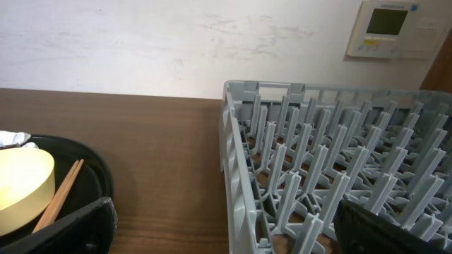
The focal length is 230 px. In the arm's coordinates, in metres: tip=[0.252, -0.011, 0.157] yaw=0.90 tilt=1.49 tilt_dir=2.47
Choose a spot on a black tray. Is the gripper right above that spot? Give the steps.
Black tray: at (93, 184)
Spot straight below the gripper: below the image
Error right in the image ≈ -0.175 m
Error up in the image ≈ 0.172 m
Image right, in the arm's axes = (cos(yaw), sin(yaw)) = (cos(0.90), sin(0.90)) = (0.622, 0.783)
Image up, in the arm's axes = (-sin(yaw), cos(yaw)) = (-0.783, 0.622)
Move = error right × image right + error up × image up = -0.175 × (0.622, 0.783) + 0.172 × (-0.783, 0.622) = (-0.244, -0.030) m
Goal = tip + move = (0.252, -0.011) + (-0.244, -0.030) = (0.008, -0.041) m
Length of the move = √((-0.244)² + (-0.030)²) = 0.246 m
Lined up (within 0.02 m)? 0.246 ≥ 0.02, so no
